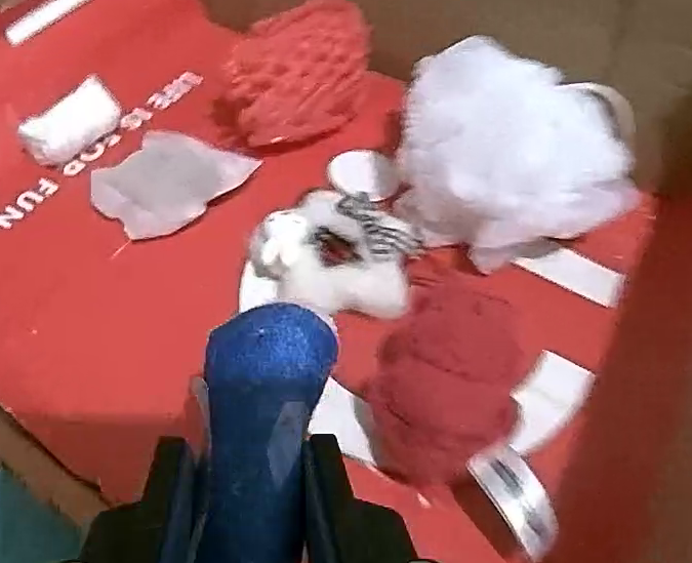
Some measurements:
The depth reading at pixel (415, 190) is 0.239 m.
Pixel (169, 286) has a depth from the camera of 0.225 m.
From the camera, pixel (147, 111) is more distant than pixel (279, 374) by 0.184 m.
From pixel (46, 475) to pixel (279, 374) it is 0.084 m.
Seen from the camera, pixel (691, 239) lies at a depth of 0.242 m.
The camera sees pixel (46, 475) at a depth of 0.150 m.
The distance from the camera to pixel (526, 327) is 0.228 m.
